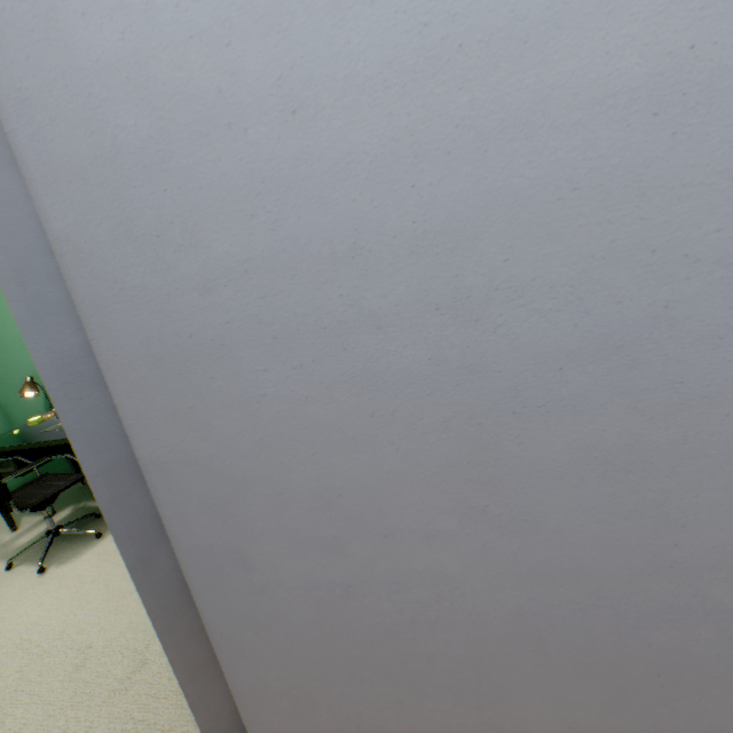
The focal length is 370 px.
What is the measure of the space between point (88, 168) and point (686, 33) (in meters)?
0.77

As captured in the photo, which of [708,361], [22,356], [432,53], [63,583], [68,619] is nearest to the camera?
[432,53]

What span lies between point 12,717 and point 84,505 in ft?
6.31

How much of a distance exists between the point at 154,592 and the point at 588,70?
1418 mm

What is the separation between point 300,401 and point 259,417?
8 cm

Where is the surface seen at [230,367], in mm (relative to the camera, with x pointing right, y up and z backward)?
(-221, -1, -596)

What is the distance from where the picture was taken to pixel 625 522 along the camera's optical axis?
0.58 meters

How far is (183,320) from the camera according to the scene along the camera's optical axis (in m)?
0.58

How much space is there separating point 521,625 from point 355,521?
1.18ft

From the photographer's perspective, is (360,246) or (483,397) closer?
(360,246)

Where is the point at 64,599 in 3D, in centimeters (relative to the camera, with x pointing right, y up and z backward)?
(-175, -135, -212)

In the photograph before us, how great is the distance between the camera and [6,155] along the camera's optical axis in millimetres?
766

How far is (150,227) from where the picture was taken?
55 cm

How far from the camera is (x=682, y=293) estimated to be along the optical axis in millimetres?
474

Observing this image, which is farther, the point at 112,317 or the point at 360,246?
the point at 112,317

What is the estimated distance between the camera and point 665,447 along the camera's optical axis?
53 centimetres

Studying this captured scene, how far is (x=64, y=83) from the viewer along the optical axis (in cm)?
50

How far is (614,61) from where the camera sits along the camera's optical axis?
1.36ft

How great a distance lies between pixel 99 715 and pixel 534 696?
1.75 metres

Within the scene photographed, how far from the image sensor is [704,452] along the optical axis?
0.53m

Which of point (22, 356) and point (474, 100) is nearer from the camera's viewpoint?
point (474, 100)

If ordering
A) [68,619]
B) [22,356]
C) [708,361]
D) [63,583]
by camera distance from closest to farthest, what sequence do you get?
[708,361]
[68,619]
[63,583]
[22,356]

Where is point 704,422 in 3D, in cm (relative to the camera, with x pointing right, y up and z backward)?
(48, -8, -52)
